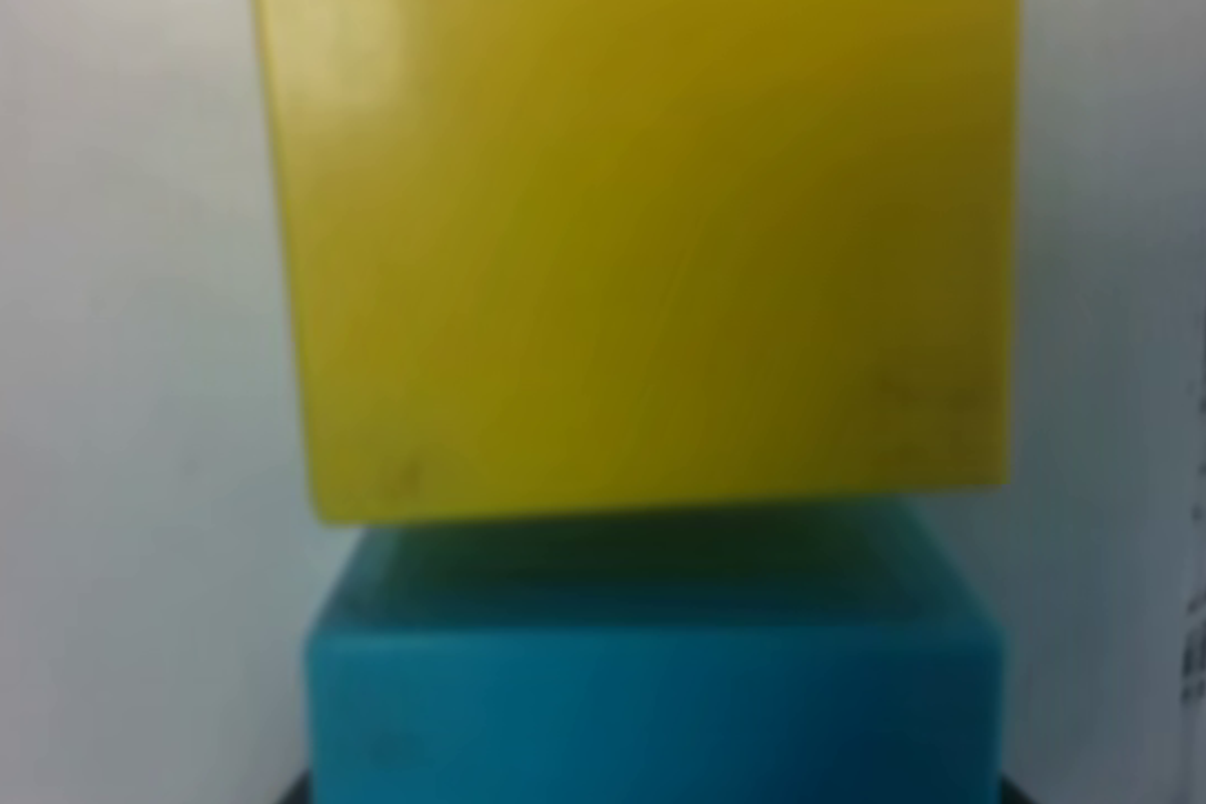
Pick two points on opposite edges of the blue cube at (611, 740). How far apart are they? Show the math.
Actual size ≈ 4.2 cm
Edges: (312, 740), (998, 740)
Size in the image = 998 - 312 = 686 px
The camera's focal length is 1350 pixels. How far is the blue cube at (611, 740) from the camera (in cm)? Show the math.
Depth = focal length * actual size / size in the image = 1350 * 4.2 / 686 = 8.3 cm
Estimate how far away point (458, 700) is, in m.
0.082
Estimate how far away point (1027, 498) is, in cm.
11.5
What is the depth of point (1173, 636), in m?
0.118
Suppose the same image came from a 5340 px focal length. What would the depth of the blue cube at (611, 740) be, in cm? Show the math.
Depth = focal length * actual size / size in the image = 5340 * 4.2 / 686 = 32.7 cm
